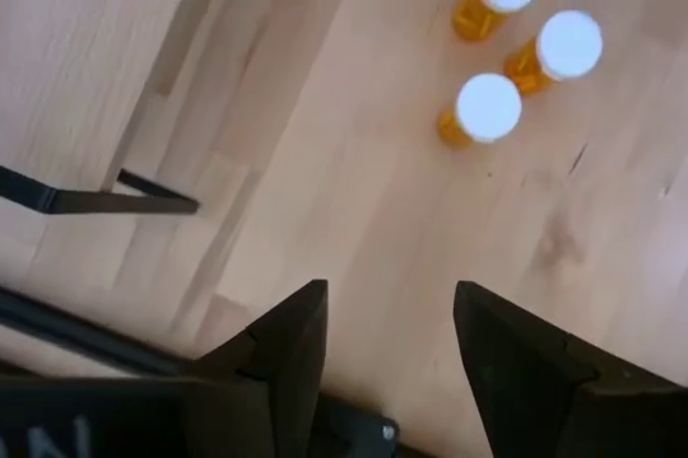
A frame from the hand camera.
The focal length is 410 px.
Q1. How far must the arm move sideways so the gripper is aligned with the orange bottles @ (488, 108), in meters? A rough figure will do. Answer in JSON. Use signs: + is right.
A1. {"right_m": 0.08}

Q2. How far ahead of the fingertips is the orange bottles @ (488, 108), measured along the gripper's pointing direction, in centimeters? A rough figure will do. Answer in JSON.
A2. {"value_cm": 19}

